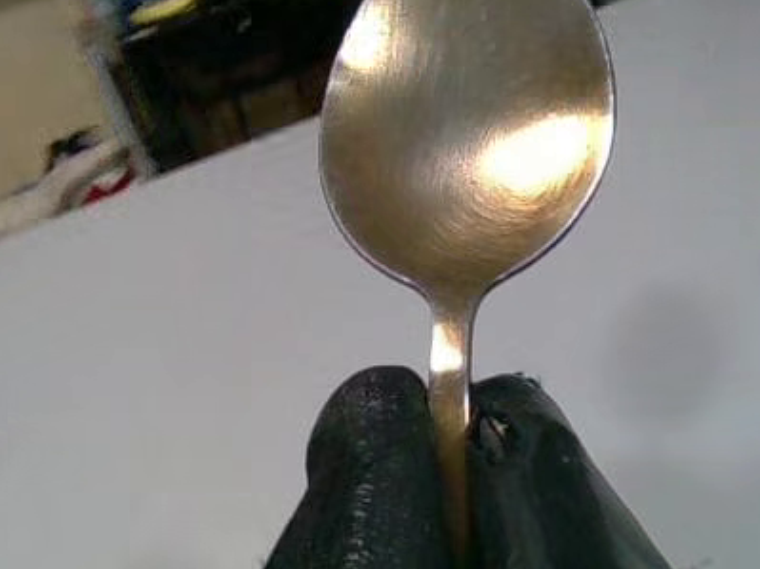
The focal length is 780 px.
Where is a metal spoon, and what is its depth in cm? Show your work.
Position in the image: (467, 96)
Opposite edges: (320, 171), (541, 254)
Apparent span = sqrt((541 - 320)^2 + (254 - 171)^2) = 236 px
Actual span ≈ 3.6 cm
Distance = focal length * actual span / apparent span = 780 * 3.6 / 236 = 11.9 cm
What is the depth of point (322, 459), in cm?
8.3
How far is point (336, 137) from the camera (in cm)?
12.0
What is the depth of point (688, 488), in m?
0.25
